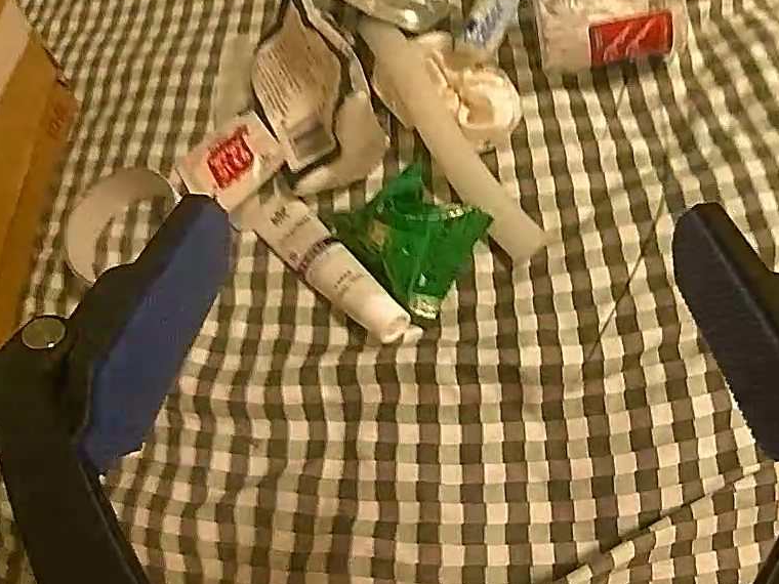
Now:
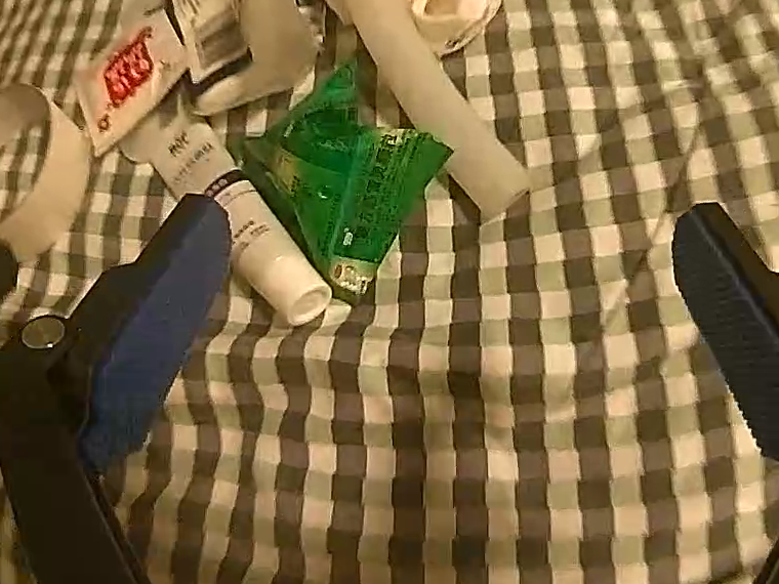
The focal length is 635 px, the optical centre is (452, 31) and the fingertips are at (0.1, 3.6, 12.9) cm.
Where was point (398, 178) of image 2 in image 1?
[457, 239]
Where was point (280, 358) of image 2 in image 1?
[377, 364]
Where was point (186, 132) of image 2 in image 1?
[284, 208]
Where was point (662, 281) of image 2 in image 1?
[640, 301]
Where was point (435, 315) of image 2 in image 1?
[485, 330]
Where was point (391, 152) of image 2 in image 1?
[453, 221]
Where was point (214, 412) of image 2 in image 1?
[324, 409]
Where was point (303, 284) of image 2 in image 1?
[392, 313]
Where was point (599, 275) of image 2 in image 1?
[596, 299]
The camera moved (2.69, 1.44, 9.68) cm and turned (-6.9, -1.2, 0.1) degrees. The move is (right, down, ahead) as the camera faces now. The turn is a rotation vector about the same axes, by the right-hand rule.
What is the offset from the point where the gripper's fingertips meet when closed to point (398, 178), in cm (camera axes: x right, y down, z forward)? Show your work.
Match in image 1: (457, 239)
Lens distortion: small
Without the rotation = (457, 239) rotated by (6.9, 1.2, -0.1) degrees = (470, 157)
Shift in x = 470 - 398 = 72 px
Pixels from centre = 470 - 452 = 18 px
Depth = (focal length · move right - pixels from centre · move ahead) / shift = (635 · 2.69 - 18 · 9.68) / 72 = (1708.15 - 174.24) / 72 = 1533.91 / 72 = 21.3 cm
Right of the camera = (x - centre x) · depth / focal length = (398 - 452) · 21.3 / 635 = -1.8 cm
Down from the camera = (y - centre y) · depth / focal length = (178 - 31) · 21.3 / 635 = 4.9 cm
From the fingertips = (right, down, depth) - fingertips = (-1.8, 4.9, 21.3) - (0.1, 3.6, 12.9) = (-1.9, 1.3, 8.4) cm
Between the fingers? no
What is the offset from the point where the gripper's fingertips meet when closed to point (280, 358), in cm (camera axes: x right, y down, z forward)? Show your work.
Match in image 1: (377, 364)
Lens distortion: too large to triangulate
Depth ≈ 17.8 cm
Right of the camera ≈ -5.5 cm
Down from the camera ≈ 10.4 cm
From the fingertips = (right, down, depth) - fingertips = (-5.5, 10.4, 17.8) - (0.1, 3.6, 12.9) = (-5.6, 6.8, 4.9) cm
Between the fingers? no
